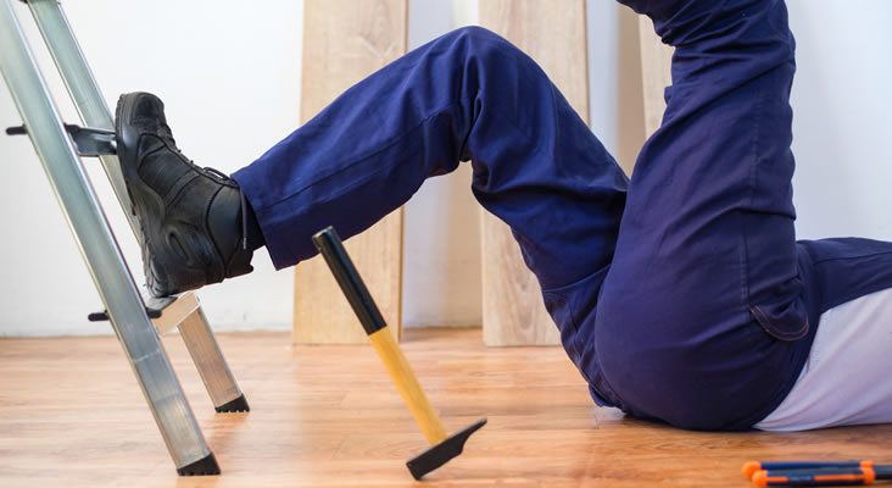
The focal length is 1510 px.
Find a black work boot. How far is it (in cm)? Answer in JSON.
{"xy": [178, 205], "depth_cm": 202.5}
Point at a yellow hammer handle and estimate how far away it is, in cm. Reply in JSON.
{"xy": [408, 386], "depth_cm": 188.0}
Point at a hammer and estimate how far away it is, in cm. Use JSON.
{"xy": [394, 359], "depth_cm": 187.3}
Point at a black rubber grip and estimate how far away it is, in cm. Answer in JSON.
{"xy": [349, 279], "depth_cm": 185.6}
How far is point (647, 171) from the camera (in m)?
2.079
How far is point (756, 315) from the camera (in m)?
2.011
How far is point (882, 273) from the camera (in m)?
2.128
